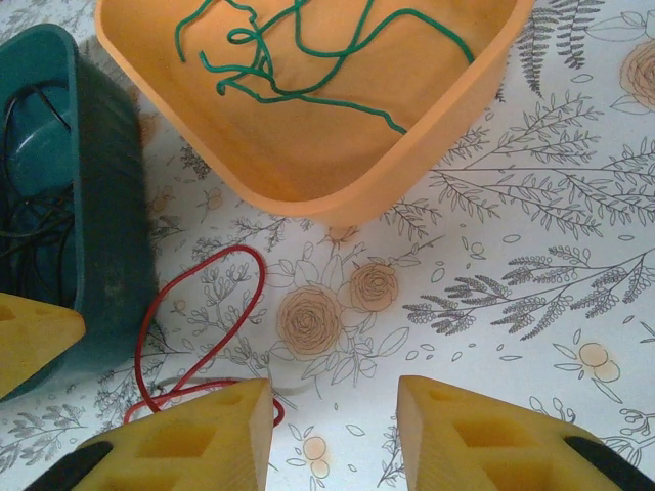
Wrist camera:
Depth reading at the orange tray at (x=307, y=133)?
About 24.6 centimeters.

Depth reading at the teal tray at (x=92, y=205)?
About 22.6 centimeters.

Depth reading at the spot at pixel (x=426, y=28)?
About 23.4 centimeters.

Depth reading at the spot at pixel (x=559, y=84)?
About 20.3 centimeters.

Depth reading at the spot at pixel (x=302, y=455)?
About 20.6 centimeters.

